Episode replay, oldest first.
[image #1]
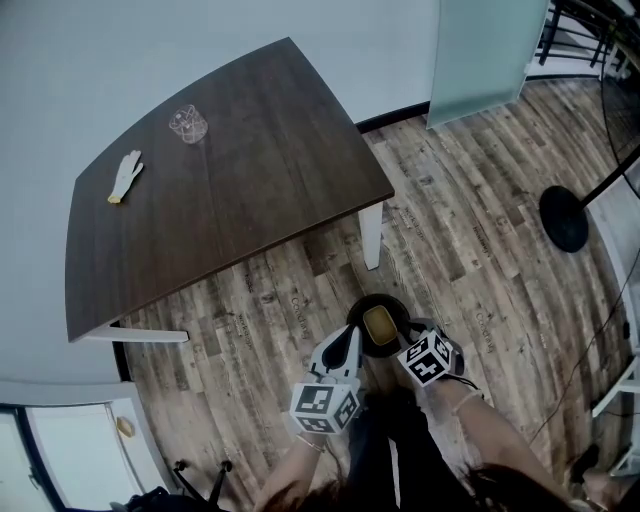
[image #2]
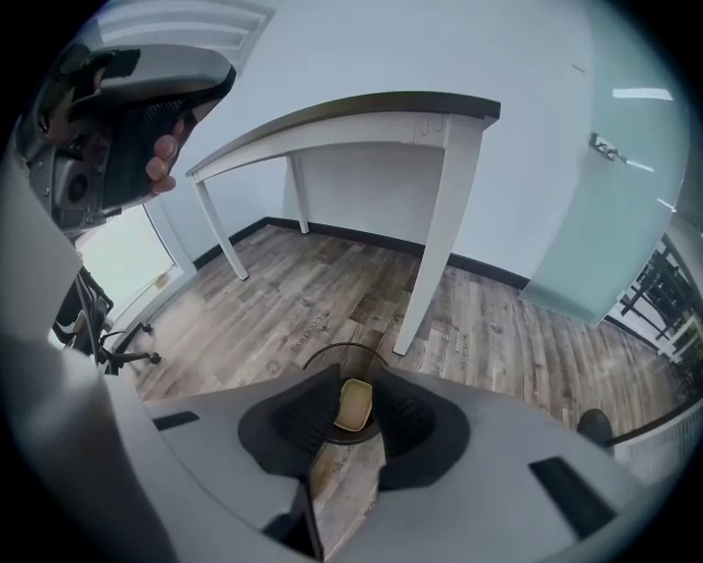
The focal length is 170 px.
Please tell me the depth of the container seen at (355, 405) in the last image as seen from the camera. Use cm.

55.6cm

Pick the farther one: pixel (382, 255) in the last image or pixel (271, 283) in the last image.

Pixel (382, 255) in the last image

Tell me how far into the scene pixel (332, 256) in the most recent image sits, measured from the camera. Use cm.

129.5cm

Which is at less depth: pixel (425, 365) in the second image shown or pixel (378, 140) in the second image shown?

Pixel (378, 140) in the second image shown

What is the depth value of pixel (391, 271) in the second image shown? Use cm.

113.9cm

